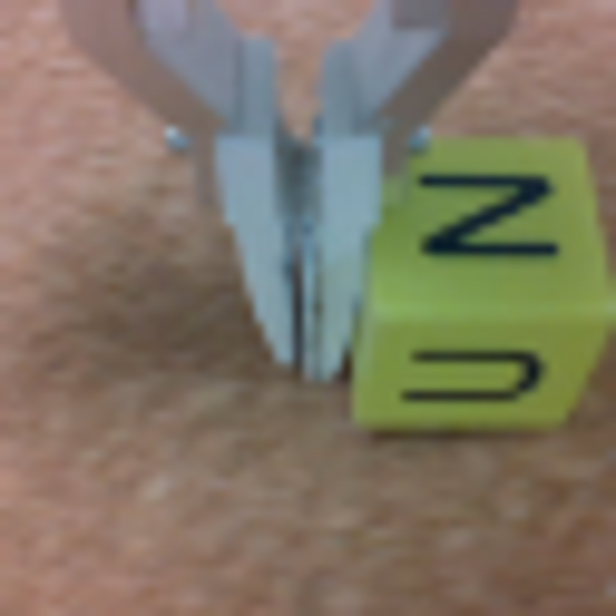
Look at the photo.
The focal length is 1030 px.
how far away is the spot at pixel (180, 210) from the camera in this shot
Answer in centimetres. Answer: 21
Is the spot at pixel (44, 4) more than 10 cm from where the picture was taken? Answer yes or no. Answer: yes
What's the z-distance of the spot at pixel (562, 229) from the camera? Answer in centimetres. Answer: 21
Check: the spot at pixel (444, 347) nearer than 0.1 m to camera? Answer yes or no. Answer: no
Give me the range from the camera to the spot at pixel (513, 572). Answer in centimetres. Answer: 16
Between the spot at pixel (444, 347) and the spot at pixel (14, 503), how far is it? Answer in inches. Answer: 4
